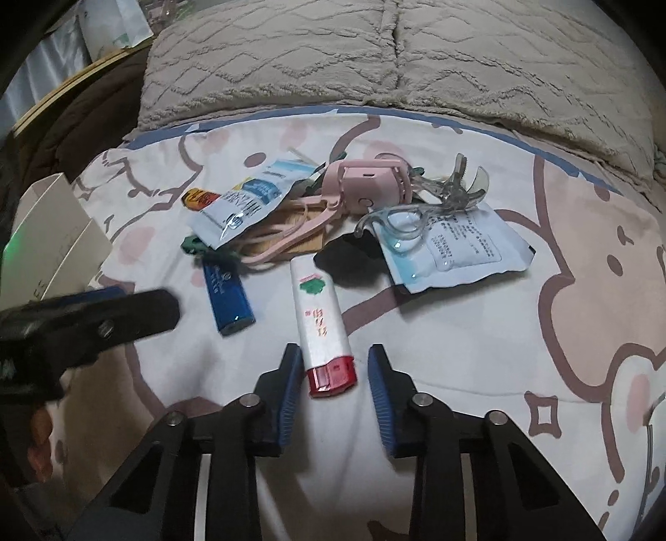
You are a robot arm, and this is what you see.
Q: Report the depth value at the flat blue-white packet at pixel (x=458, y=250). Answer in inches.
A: 5.2
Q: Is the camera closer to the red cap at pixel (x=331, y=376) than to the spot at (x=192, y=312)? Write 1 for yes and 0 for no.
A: 1
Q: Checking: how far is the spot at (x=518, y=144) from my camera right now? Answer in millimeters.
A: 196
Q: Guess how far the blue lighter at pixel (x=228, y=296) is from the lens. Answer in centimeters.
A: 14.4
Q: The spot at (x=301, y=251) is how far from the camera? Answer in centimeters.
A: 15.6
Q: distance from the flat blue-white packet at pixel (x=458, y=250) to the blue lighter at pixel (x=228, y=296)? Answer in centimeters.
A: 13.6
